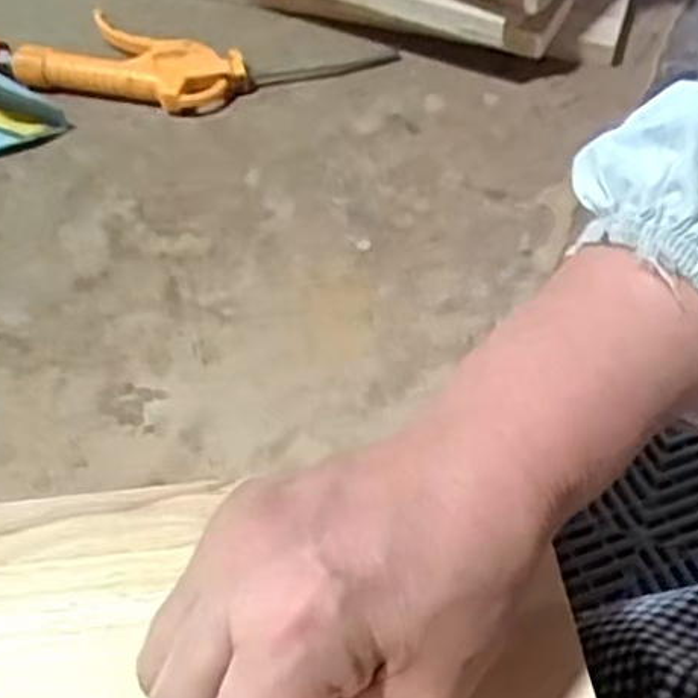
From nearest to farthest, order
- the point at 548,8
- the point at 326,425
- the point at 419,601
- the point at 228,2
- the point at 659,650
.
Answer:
the point at 419,601 < the point at 326,425 < the point at 659,650 < the point at 548,8 < the point at 228,2

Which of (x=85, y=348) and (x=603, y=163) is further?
(x=85, y=348)

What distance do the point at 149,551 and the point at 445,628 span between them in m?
0.138

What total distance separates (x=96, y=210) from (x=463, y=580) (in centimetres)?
32.3

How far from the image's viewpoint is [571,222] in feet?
1.565

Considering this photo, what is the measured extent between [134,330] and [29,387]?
0.171ft

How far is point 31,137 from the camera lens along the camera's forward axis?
53.4 centimetres

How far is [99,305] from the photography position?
0.452m

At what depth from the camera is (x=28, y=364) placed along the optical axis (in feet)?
1.405

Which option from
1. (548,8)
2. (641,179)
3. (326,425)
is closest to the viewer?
(641,179)

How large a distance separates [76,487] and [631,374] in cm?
22.7

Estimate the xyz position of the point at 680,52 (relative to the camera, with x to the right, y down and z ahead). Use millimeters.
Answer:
(207, -185, 582)

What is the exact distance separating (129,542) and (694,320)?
211mm

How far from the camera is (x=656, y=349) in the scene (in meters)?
0.273

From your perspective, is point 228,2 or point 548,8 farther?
point 228,2

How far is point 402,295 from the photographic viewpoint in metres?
0.447

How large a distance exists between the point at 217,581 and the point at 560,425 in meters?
0.105

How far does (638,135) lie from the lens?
296mm

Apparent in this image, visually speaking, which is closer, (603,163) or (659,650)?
(603,163)

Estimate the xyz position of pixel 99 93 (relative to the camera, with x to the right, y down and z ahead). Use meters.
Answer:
(-0.147, -0.151, 0.558)

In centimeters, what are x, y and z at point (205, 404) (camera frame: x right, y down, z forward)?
(-6.1, 2.4, 40.8)

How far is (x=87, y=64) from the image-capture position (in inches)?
21.82

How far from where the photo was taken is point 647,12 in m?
0.597
